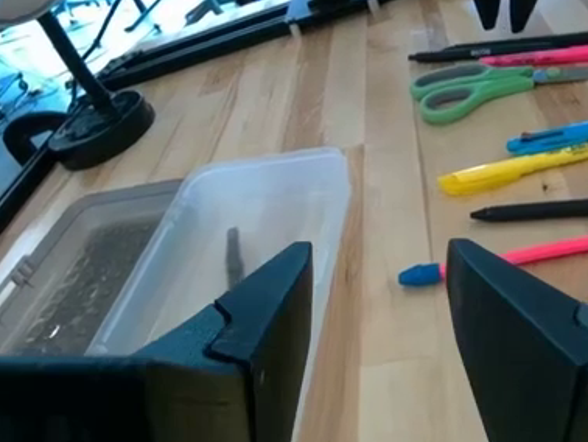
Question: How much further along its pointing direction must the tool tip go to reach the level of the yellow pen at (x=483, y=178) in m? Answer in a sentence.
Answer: Only counting the approach direction, the yellow pen at (x=483, y=178) is forward of the fingertip plane by 0.216 m.

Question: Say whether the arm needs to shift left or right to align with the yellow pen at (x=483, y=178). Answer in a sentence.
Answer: Measured against the claw, the yellow pen at (x=483, y=178) lies right.

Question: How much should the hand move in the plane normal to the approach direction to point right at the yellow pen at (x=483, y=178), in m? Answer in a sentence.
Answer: The in-plane displacement from the gripper axis to the yellow pen at (x=483, y=178) amounts to 0.086 m to the right and 0.058 m down.

